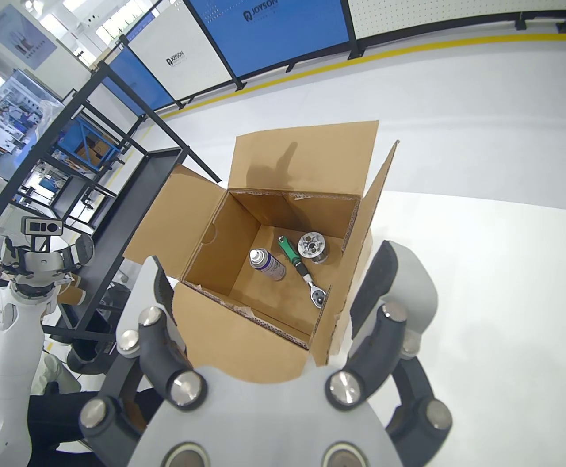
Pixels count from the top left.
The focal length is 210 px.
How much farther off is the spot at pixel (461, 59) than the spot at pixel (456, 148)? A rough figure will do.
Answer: 251 millimetres.
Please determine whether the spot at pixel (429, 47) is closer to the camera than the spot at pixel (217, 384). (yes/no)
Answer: No.
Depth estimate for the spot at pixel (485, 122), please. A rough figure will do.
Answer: 1067 millimetres.
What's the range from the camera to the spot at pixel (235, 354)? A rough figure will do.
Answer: 294 millimetres.
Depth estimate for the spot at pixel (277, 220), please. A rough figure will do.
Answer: 527 millimetres.
